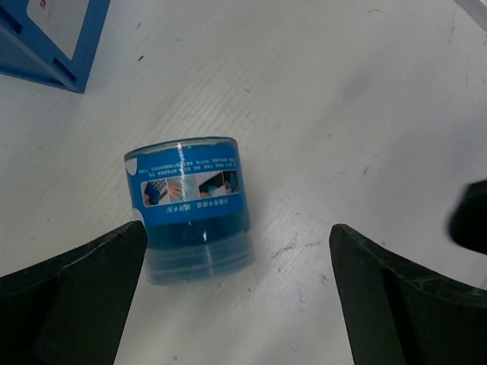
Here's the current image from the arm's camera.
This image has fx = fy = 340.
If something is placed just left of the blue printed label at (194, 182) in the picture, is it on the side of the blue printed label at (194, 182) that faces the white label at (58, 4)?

yes

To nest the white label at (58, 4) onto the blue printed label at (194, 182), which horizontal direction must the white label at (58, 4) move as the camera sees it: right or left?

right

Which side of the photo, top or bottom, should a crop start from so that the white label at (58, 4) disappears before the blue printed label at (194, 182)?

top

